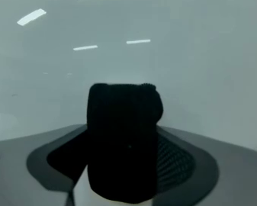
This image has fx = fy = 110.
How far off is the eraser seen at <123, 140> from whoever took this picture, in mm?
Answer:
Approximately 102 millimeters.
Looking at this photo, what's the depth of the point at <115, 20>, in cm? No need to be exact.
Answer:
Maybe 10 centimeters.
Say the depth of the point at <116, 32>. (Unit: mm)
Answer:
Roughly 107 millimeters.
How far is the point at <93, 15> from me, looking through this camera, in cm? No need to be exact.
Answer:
Estimated at 11 centimeters.
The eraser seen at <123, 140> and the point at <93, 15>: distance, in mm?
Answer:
Just about 139 millimeters.
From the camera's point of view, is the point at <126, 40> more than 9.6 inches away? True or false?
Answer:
false
